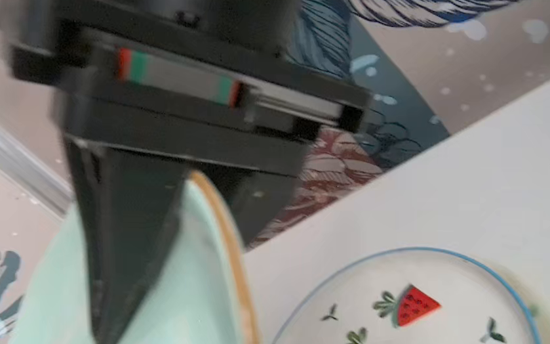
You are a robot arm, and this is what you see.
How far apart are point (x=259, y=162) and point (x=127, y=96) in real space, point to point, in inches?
My estimate is 1.6 inches.
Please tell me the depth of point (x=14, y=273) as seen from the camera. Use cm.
Estimated at 59.4 centimeters.
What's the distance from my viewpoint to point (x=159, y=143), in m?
Point (x=159, y=143) sits about 0.101 meters away.
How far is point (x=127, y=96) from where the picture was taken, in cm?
Estimated at 9.3 centimeters.
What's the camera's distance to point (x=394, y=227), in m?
It's 0.452 meters away.
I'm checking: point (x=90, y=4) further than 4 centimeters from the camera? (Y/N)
Y
